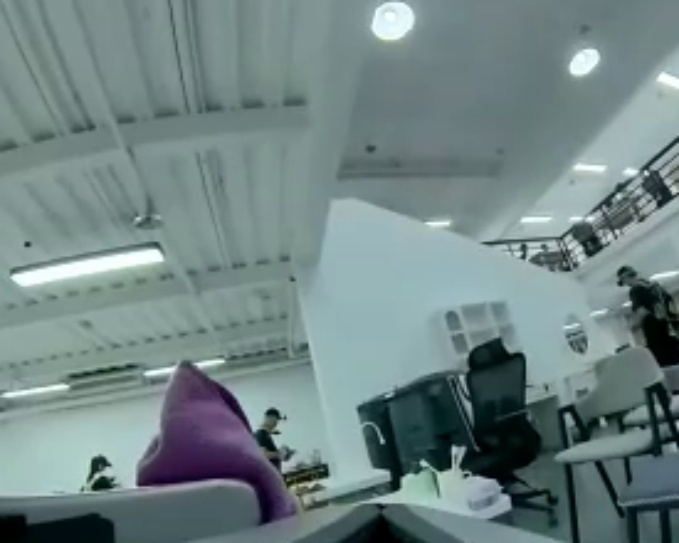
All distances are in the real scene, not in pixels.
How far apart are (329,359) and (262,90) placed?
2.058m

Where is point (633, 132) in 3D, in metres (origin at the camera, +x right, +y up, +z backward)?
(5.094, 2.686, -5.373)

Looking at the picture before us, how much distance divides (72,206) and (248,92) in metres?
1.458

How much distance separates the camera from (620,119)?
17.574 ft

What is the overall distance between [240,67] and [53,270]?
1.777 m

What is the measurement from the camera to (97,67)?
1603 mm

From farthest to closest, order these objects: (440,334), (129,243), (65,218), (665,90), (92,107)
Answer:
(665,90) → (440,334) → (129,243) → (65,218) → (92,107)

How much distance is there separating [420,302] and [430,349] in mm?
549

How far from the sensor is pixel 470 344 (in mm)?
3815

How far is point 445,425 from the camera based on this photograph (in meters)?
2.354

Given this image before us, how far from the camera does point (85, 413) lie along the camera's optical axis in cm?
441.7

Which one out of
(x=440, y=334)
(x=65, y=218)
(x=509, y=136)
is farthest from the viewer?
(x=509, y=136)

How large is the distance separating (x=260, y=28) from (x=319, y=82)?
1.246 ft

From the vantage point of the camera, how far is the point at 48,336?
3845 mm

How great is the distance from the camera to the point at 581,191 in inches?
265.09

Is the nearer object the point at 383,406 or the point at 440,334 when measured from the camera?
the point at 383,406

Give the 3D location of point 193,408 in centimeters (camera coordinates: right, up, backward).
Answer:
(-5.6, -5.0, -13.3)

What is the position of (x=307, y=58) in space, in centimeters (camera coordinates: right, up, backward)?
(-17.4, 105.5, -177.0)

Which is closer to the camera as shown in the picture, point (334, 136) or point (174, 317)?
point (334, 136)

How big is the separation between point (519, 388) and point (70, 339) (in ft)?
15.844

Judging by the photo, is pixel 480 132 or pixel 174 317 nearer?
pixel 174 317

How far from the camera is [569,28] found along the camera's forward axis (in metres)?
4.581

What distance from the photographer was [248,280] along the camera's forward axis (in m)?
3.621
